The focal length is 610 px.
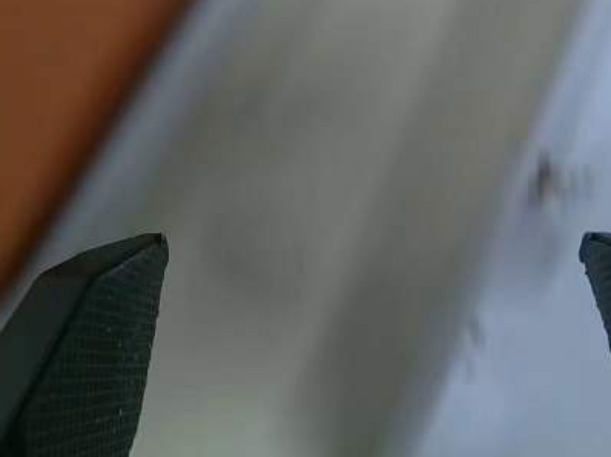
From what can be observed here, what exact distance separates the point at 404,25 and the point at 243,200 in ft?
0.180

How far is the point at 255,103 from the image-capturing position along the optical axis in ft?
0.424

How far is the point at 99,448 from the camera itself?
0.235 ft

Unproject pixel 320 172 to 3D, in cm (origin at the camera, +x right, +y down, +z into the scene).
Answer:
(0.3, -1.2, 13.1)

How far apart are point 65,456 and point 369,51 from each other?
103 millimetres

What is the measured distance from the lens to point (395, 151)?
0.132 metres

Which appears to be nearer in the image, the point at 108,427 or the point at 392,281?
the point at 108,427

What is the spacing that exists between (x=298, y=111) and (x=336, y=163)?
0.55 inches

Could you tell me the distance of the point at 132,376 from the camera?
3.37 inches

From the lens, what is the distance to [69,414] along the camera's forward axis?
66mm

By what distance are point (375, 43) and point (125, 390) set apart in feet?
0.303

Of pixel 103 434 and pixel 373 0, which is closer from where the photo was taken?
pixel 103 434

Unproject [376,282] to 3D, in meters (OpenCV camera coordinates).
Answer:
(0.015, 0.011, 0.127)

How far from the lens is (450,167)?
0.431 ft

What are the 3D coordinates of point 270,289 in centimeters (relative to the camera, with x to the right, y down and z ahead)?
(-0.7, 1.2, 12.5)

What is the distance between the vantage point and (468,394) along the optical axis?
119mm

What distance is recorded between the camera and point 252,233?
0.414ft

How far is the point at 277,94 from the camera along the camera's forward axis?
13.1 centimetres

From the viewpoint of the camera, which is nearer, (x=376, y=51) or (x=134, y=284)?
(x=134, y=284)

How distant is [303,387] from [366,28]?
80 mm
